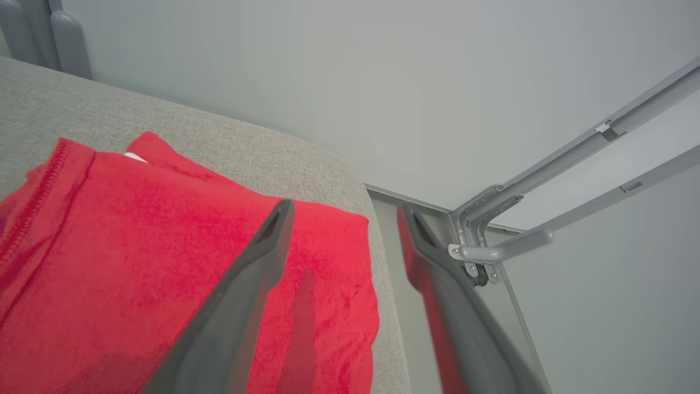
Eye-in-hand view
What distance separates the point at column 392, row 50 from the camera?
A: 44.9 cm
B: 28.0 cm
A: 44.9 cm
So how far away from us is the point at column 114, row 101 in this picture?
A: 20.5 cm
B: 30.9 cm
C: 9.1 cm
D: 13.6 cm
A: 20.5 cm
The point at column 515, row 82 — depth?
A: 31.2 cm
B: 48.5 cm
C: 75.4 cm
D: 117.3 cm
B: 48.5 cm
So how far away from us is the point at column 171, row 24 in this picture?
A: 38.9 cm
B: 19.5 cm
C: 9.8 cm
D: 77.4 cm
A: 38.9 cm
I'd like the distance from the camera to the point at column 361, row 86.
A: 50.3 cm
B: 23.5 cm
A: 50.3 cm
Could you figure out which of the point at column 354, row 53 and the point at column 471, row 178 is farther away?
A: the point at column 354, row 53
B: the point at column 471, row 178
B: the point at column 471, row 178
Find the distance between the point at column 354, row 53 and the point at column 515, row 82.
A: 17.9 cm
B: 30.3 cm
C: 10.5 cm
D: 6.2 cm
B: 30.3 cm
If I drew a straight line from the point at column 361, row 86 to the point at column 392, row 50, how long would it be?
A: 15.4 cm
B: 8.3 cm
B: 8.3 cm
